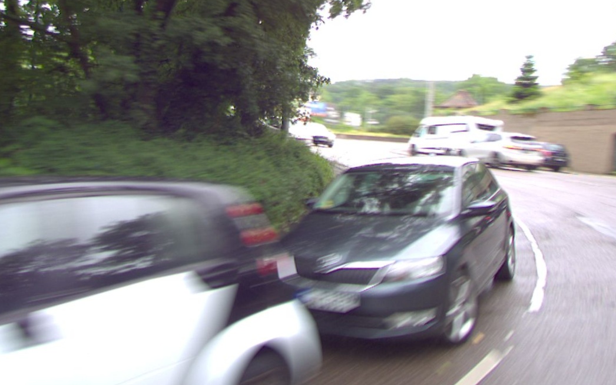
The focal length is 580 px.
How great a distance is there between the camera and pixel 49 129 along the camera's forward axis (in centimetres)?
944

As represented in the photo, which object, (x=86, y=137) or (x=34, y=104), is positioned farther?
(x=34, y=104)

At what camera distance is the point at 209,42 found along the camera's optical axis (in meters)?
10.3

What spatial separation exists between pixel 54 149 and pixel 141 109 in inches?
91.1

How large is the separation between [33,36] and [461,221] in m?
8.43

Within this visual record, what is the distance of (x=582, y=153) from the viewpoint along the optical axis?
1408 inches

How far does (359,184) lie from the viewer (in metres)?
7.00

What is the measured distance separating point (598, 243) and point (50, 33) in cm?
994

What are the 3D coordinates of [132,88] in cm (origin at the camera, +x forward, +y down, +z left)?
(1021, -182, 321)

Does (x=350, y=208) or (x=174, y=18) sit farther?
(x=174, y=18)

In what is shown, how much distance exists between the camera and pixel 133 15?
32.6 ft

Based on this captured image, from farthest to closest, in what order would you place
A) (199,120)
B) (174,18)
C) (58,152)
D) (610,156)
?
1. (610,156)
2. (199,120)
3. (174,18)
4. (58,152)

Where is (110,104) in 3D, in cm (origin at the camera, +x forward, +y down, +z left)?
(1253, -188, 443)

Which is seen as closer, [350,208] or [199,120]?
[350,208]

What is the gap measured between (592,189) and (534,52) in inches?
1251

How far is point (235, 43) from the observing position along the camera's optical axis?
10965 millimetres

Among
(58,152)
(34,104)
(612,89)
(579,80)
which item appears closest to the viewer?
(58,152)

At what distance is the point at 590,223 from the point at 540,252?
3252 mm

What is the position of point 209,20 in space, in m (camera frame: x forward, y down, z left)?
(9.74, -2.85, 1.69)

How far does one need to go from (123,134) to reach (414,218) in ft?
20.4

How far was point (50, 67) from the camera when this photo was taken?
10571mm

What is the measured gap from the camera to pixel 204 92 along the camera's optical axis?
37.9 ft

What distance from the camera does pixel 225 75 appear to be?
11.5 m
